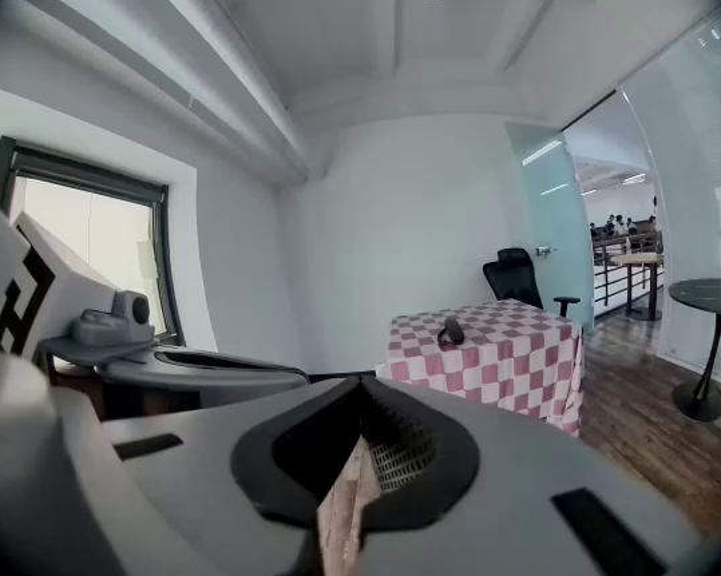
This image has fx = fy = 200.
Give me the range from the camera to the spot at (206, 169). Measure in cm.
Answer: It's about 87.7 centimeters away.
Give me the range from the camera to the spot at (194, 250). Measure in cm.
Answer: It's about 84.2 centimeters away.
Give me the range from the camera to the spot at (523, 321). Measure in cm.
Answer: It's about 76.1 centimeters away.
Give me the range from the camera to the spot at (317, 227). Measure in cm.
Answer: It's about 179.3 centimeters away.
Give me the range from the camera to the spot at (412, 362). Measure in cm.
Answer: It's about 70.4 centimeters away.
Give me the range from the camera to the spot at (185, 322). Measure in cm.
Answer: It's about 89.7 centimeters away.
